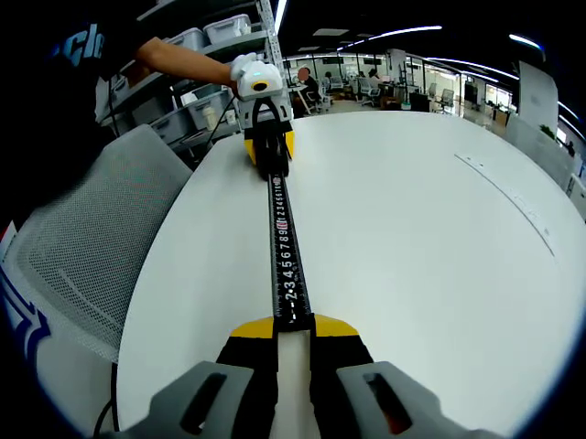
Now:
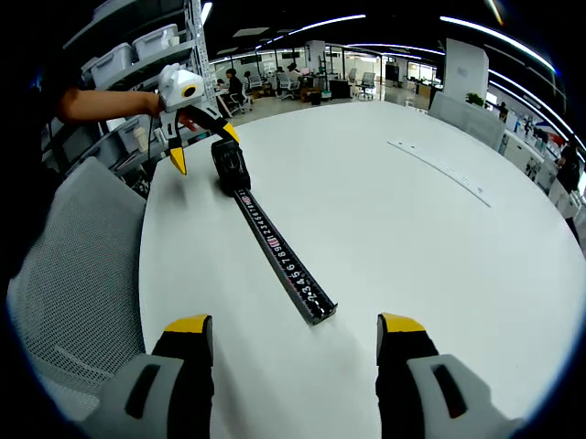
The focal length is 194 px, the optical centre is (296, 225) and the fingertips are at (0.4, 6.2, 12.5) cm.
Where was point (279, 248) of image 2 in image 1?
[285, 232]
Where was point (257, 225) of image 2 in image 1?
[274, 205]
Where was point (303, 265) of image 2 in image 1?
[300, 257]
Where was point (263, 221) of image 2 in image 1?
[282, 203]
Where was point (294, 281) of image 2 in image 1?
[281, 270]
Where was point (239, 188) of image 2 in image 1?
[275, 172]
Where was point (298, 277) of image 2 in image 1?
[288, 268]
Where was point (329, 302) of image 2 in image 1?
[308, 309]
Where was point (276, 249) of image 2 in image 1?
[280, 232]
